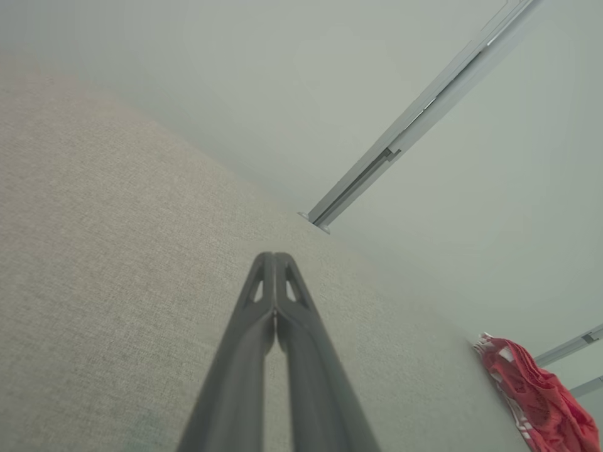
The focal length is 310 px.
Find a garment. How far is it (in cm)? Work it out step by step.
Pixel: (537, 396)
Edges: (514, 417), (558, 378)
Size in pixels = √((558 − 514)² + (417 − 378)²) = 59 px
Real size ≈ 8.4 cm
Depth = focal length × real size / size in pixels = 310 × 8.4 / 59 = 44.1 cm
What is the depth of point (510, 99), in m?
0.634
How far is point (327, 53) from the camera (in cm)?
59.2
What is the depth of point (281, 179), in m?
0.739
